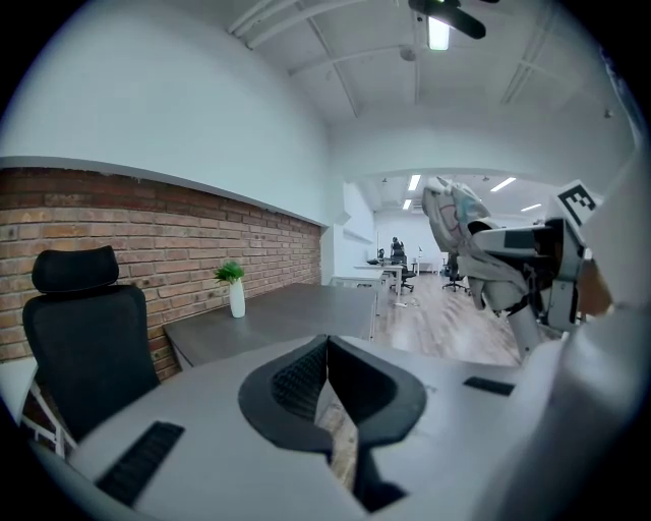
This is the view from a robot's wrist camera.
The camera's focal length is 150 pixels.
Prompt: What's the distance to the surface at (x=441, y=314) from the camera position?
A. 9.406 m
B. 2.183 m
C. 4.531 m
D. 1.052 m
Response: B

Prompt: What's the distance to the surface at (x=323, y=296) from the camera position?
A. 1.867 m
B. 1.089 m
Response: B

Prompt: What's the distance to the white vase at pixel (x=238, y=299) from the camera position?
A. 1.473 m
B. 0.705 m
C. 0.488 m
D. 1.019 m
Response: B

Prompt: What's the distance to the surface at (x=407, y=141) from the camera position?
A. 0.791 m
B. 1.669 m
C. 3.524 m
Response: B

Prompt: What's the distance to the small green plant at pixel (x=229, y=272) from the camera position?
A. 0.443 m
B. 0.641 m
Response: B

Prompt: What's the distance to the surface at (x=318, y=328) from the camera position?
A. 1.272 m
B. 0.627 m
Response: B

